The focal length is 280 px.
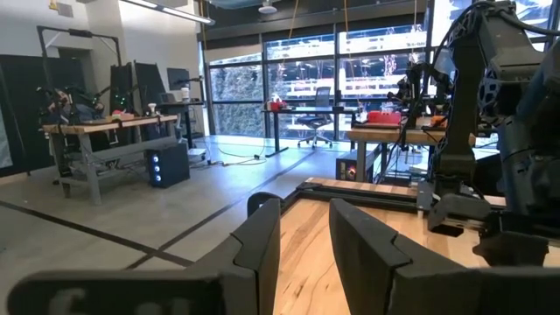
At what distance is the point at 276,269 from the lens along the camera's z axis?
91mm

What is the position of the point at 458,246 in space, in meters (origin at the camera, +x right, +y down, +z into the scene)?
(0.336, 0.163, 0.532)

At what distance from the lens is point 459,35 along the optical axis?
1.561ft

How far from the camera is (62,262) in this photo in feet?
6.654

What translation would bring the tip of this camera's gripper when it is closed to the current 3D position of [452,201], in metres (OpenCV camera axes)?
(0.138, 0.017, 0.133)

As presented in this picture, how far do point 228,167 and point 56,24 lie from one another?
3255 mm

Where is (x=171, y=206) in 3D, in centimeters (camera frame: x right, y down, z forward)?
(-116.9, 49.4, 298.6)

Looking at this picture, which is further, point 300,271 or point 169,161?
point 169,161

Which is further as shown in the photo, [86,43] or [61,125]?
[86,43]

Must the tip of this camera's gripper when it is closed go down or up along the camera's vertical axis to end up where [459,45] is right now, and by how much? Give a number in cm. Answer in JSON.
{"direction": "up", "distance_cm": 22.4}

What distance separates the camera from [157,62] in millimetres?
4813

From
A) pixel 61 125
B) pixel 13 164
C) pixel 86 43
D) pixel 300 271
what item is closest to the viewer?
pixel 300 271

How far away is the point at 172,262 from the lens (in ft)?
6.592

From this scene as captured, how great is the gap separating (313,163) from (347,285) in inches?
169.84

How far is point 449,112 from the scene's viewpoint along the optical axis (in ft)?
1.883

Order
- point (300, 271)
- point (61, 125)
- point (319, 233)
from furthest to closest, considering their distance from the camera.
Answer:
point (61, 125)
point (319, 233)
point (300, 271)

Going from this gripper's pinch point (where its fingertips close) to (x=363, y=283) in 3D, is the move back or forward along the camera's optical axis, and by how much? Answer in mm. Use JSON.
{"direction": "back", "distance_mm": 35}

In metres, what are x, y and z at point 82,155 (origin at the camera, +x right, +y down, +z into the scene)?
(-2.112, -0.052, 2.977)

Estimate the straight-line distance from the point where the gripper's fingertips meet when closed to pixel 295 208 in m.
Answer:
0.632

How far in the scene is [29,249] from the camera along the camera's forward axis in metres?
2.212

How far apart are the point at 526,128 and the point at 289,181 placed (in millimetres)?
3385

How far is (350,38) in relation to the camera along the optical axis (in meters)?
4.435

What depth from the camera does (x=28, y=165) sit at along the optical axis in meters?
3.980

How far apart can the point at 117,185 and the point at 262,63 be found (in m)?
3.085

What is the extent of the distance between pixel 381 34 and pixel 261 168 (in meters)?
2.711

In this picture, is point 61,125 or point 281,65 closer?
point 61,125

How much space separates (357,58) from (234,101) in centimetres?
238.5
